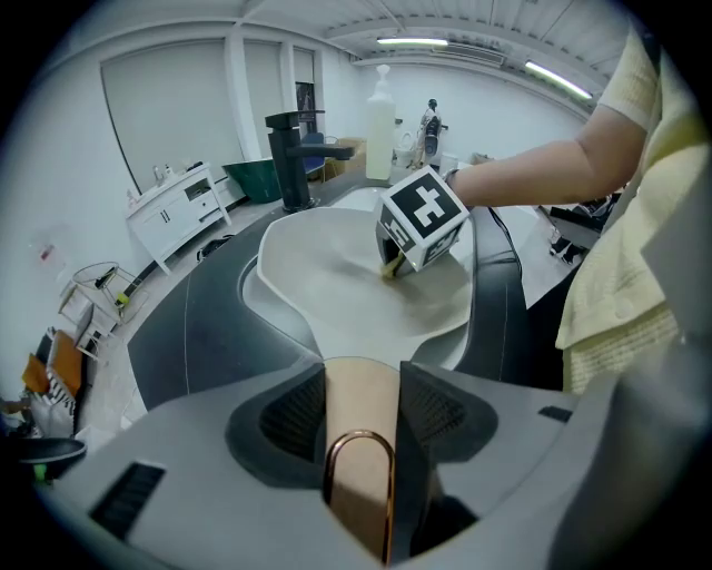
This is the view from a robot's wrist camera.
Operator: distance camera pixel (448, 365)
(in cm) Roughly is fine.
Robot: approximately 14cm
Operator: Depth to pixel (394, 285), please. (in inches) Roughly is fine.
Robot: approximately 11in
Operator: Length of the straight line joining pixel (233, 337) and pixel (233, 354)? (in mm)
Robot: approximately 19mm
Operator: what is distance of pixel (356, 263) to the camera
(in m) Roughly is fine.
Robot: approximately 0.33m
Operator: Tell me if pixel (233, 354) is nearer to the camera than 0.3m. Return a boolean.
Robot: true
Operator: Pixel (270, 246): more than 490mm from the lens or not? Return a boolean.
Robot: false
